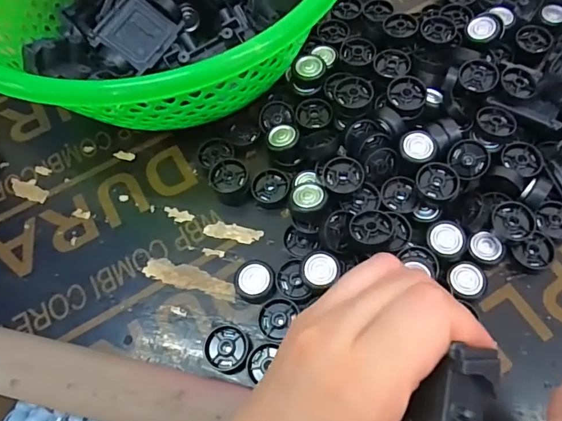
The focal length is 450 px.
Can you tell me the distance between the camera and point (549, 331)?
0.24 m

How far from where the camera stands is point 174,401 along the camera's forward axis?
23.6 cm

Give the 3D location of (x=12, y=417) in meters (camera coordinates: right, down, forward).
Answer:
(-0.479, 0.370, 0.832)

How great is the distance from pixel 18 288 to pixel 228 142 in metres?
0.16

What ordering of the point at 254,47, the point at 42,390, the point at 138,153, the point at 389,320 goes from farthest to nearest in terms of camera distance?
the point at 138,153, the point at 42,390, the point at 254,47, the point at 389,320

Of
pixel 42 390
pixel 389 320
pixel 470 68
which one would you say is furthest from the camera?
pixel 470 68

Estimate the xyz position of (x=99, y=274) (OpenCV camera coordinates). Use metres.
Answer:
(-0.111, 0.039, 0.282)

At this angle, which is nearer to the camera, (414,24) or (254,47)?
(254,47)

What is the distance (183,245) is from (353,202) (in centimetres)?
10.9

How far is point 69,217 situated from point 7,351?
0.283 ft

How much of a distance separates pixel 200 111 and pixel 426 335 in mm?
193

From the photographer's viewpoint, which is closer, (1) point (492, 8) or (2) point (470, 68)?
(2) point (470, 68)

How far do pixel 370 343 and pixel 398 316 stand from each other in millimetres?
12

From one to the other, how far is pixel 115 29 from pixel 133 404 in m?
0.23

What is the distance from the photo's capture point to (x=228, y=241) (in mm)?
285

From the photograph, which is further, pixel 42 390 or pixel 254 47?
pixel 42 390

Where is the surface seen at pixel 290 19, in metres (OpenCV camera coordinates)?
(0.005, -0.097, 0.227)

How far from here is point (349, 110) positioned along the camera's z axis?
0.28m

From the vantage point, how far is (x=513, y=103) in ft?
0.93

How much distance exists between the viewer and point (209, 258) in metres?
0.28

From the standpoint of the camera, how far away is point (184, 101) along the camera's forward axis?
25.6 centimetres

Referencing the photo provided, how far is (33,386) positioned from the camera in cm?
24.8

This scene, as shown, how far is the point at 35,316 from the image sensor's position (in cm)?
27.4
